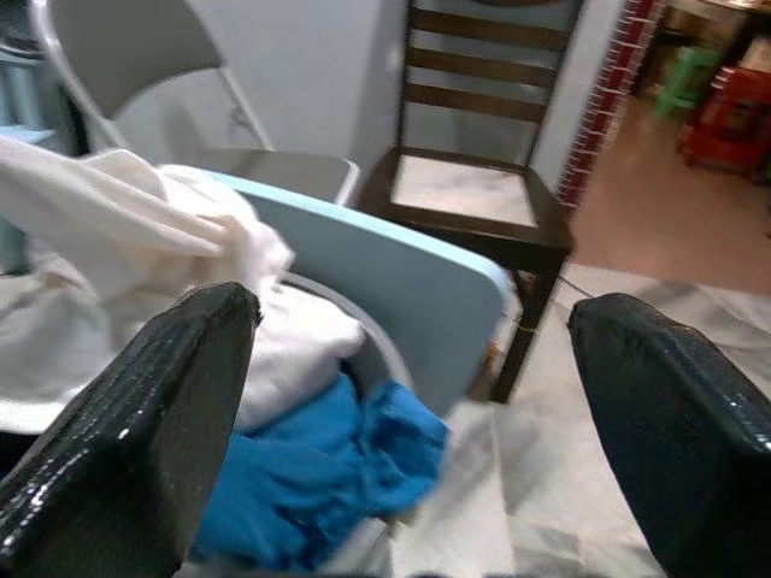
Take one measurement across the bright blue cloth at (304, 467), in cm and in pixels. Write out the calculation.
Real size ≈ 7.2 cm
Edge pixels: (275, 423), (347, 534)
Size in the image = √((347 - 275)² + (534 - 423)²) = 132 px
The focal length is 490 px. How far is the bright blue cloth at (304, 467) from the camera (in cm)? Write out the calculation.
Depth = focal length × real size / size in the image = 490 × 7.2 / 132 = 26.7 cm
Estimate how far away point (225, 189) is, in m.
0.33
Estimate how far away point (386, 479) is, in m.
0.28
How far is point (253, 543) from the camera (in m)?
0.23
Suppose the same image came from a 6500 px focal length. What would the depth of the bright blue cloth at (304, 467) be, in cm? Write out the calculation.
Depth = focal length × real size / size in the image = 6500 × 7.2 / 132 = 354.5 cm
